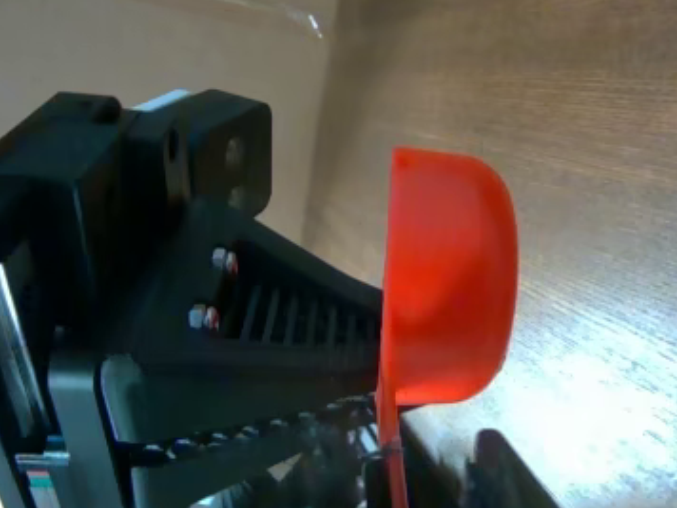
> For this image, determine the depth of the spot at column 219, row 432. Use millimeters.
140mm
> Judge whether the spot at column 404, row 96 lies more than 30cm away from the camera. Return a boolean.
True
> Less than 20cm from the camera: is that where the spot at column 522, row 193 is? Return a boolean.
False
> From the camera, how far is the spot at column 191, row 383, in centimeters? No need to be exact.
13cm
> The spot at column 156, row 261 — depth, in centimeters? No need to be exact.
15cm
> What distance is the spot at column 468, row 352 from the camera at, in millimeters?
121mm
